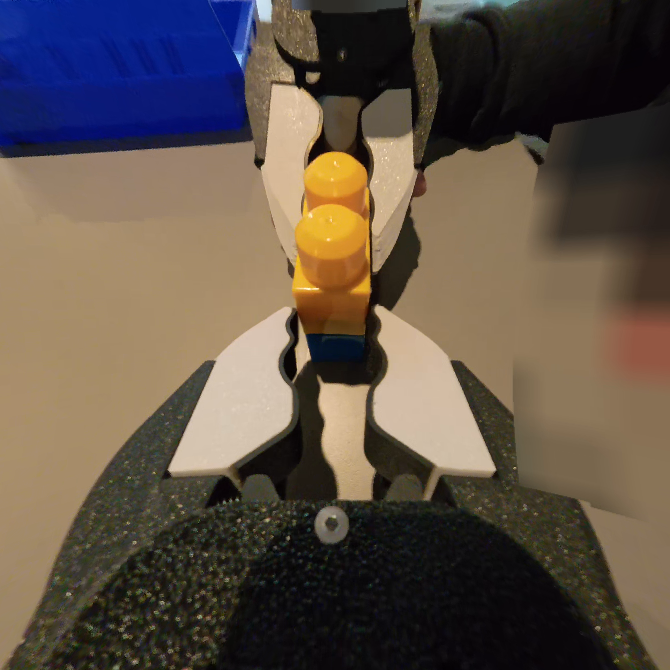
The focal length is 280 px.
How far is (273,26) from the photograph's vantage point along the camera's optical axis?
139 mm

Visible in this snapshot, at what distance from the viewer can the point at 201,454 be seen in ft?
0.214

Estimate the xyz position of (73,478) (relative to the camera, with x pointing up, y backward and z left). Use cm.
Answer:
(-7.7, -15.0, 14.0)

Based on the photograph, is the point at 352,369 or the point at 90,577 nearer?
the point at 90,577

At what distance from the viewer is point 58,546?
137 mm

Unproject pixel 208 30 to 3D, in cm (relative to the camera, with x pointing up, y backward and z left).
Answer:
(24.8, -22.9, 10.3)

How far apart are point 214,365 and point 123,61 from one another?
322 mm

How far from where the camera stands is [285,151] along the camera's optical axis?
0.145 metres

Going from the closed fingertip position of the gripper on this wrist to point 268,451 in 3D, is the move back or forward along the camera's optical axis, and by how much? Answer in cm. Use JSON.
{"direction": "back", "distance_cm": 7.7}

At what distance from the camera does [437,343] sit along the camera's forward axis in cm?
18.3

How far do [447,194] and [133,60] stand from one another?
0.295 m

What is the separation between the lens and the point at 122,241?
0.763 feet

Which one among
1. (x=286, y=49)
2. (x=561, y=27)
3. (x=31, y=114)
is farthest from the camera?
(x=31, y=114)

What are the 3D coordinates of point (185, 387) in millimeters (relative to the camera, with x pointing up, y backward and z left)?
(-15, -83, 44)

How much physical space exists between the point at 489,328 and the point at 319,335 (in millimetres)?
119

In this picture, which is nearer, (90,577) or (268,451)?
(90,577)

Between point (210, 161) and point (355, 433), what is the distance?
0.293m

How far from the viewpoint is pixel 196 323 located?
0.194m

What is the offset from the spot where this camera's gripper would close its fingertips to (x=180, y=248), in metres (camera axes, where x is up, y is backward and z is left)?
(0.060, -0.083, 0.125)

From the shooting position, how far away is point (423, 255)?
0.218 meters

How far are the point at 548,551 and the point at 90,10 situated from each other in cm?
39.6

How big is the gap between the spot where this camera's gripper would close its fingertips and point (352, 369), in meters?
0.046

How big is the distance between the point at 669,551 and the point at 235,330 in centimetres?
25.4

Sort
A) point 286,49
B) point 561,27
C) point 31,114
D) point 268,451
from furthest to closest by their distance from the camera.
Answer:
point 31,114 → point 561,27 → point 286,49 → point 268,451

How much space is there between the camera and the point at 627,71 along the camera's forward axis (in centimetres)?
24.3

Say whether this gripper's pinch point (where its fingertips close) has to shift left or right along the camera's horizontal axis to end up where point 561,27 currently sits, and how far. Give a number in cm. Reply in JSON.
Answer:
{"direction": "right", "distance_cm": 18.7}

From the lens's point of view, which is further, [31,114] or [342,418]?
[31,114]
